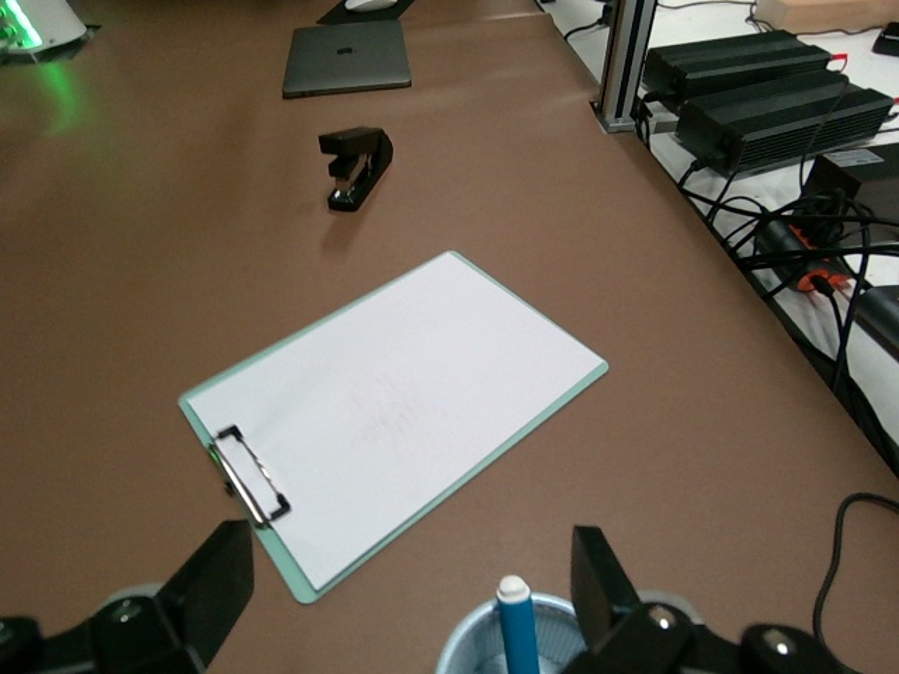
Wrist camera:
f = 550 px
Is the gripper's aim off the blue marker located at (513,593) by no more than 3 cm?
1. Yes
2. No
2
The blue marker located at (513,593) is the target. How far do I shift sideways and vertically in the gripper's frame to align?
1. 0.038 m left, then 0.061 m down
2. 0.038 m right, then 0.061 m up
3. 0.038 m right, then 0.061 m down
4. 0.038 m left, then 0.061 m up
3
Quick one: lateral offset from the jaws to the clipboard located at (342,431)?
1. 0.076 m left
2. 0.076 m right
1
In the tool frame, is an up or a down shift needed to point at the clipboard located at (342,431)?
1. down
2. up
1
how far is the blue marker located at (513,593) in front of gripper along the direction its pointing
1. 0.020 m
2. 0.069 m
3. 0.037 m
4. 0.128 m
2
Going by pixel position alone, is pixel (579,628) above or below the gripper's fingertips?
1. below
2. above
1
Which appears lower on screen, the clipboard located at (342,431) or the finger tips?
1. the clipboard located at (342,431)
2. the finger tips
2
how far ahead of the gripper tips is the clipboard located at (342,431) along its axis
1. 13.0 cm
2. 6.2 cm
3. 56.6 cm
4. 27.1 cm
4
